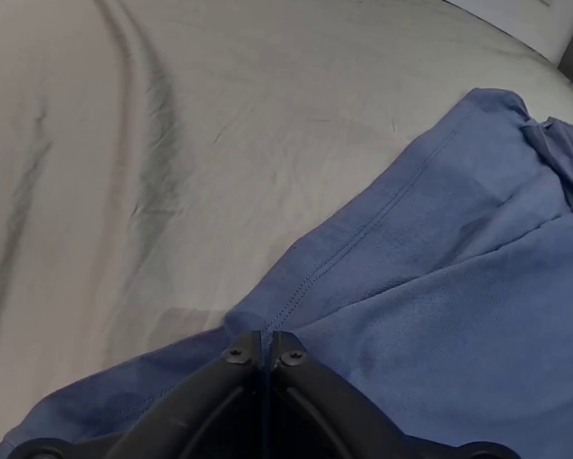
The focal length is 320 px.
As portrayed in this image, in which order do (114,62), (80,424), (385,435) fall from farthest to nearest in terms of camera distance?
(114,62) > (80,424) > (385,435)

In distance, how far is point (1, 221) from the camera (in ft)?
0.388

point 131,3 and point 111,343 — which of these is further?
point 131,3

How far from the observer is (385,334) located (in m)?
0.132

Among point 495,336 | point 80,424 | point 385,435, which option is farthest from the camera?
point 495,336

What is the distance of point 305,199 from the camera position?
0.170m

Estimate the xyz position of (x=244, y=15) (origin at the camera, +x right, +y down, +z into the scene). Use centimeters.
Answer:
(-4.7, -25.0, 31.3)

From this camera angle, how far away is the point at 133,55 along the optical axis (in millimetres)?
217

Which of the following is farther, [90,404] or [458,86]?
[458,86]

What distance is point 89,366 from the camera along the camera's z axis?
100 mm

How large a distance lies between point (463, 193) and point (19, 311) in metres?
0.264

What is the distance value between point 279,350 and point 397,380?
63 mm

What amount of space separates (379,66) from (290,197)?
8.91 inches

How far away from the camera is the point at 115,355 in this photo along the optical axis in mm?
106

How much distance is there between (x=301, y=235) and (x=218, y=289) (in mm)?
50

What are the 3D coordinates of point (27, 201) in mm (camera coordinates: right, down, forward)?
(-135, -11, 129)

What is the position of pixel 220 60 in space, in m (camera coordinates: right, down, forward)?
(-0.055, -0.142, 0.238)

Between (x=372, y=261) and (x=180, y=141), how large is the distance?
0.416 ft

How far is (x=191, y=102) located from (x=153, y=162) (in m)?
0.062

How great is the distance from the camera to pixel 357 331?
0.424ft

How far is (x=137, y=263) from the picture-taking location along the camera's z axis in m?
0.128

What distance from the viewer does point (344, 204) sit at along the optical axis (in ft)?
0.572
